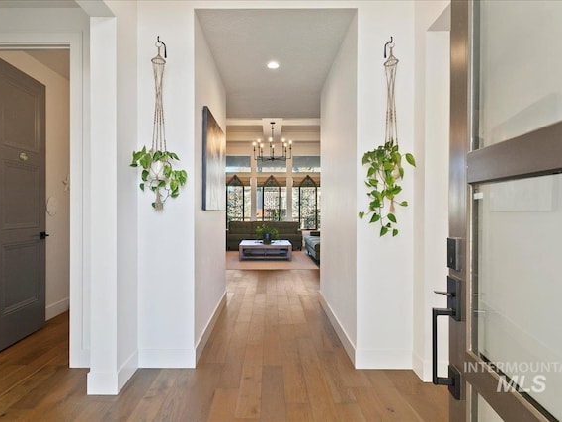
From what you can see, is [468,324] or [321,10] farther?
[321,10]

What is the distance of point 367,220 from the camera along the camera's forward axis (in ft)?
8.96

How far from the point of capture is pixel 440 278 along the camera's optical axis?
2.54 metres

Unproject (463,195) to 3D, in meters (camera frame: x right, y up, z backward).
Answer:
(0.54, 0.05, -1.05)

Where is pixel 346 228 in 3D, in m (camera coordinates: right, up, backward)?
(0.58, -0.16, -3.14)

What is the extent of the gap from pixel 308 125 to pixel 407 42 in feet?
21.2

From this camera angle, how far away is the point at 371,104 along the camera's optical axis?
274cm

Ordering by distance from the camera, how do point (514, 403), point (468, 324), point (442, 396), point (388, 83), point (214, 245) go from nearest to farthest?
point (514, 403) → point (468, 324) → point (442, 396) → point (388, 83) → point (214, 245)

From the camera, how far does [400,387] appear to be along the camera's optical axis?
241 centimetres

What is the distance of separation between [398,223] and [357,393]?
1.24 metres

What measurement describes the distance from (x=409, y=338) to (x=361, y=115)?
176cm

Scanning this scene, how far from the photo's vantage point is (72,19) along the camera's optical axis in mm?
2741

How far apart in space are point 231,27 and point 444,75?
5.87 ft

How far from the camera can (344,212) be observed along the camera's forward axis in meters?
3.22

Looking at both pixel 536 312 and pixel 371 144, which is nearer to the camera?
pixel 536 312

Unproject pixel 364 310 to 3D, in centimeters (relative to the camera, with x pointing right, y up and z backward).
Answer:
(65, -77, -272)

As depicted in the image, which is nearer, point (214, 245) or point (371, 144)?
point (371, 144)

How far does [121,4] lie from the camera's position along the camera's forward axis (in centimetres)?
239

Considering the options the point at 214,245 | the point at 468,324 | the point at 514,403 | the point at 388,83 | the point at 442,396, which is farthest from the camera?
the point at 214,245

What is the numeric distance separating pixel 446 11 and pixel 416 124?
0.74m

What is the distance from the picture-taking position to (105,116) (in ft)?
7.43

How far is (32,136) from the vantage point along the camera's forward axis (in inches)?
134

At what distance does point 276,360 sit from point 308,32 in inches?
111
